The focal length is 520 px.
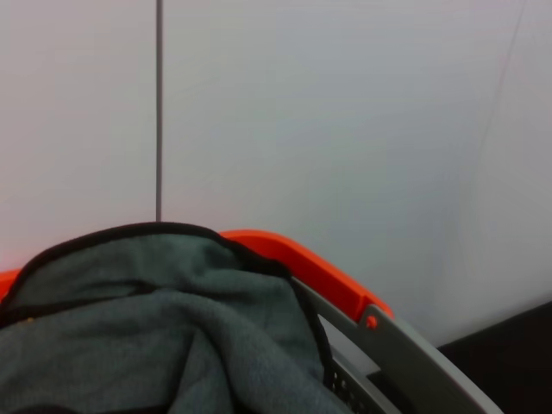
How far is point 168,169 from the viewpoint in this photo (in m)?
0.38

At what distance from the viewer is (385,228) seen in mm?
527

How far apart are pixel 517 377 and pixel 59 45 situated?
0.57m

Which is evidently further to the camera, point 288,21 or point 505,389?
point 505,389

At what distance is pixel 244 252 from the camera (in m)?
0.41

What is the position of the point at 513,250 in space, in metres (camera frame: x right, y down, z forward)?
(0.310, 0.053, 0.676)

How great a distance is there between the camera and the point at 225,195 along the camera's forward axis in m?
0.41

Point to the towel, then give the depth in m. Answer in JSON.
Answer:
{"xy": [146, 335], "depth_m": 0.313}

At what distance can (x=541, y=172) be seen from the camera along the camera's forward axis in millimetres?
624

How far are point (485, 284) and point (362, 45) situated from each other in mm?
400

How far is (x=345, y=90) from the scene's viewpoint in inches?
16.80

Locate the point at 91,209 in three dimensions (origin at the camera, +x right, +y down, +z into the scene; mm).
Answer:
(-122, 0, 362)

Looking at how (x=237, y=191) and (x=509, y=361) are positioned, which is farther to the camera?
(x=509, y=361)

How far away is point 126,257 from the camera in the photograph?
35.0 centimetres

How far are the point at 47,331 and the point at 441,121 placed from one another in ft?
1.25

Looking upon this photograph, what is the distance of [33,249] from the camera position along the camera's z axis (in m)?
0.35

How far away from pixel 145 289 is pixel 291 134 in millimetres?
165

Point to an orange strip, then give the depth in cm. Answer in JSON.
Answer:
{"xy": [301, 262], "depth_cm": 40.7}

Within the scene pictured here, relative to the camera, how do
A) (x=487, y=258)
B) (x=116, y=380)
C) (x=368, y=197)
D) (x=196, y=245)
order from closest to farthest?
1. (x=116, y=380)
2. (x=196, y=245)
3. (x=368, y=197)
4. (x=487, y=258)
